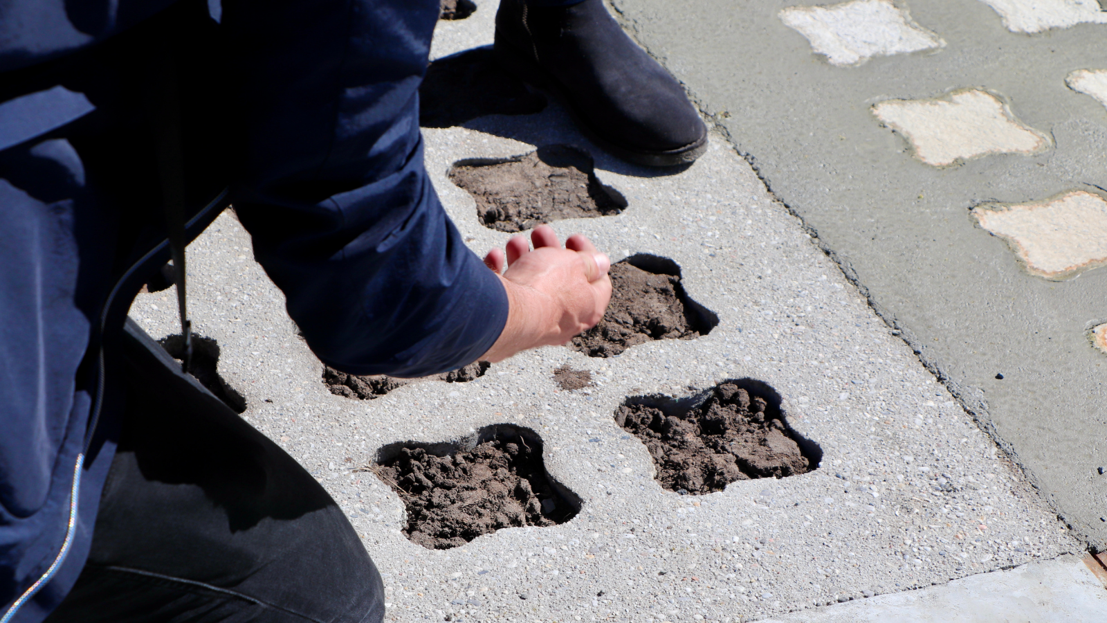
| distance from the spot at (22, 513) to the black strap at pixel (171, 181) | 26.4 cm |
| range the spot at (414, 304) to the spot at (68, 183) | 27.8 cm |
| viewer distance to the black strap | 100.5 cm |
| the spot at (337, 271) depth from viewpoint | 103.1 cm |
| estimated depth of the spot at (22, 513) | 98.7 cm |
